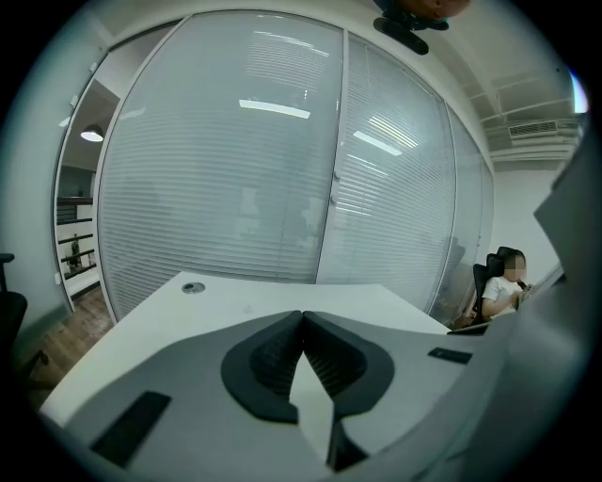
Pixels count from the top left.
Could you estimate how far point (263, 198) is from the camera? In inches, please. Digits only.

18.5

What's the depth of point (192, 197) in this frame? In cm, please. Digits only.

41.0

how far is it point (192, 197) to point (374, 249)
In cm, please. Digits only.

75.7

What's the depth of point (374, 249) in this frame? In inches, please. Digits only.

23.6

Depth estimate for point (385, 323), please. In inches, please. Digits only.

12.1

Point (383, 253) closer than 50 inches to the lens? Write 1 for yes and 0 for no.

1

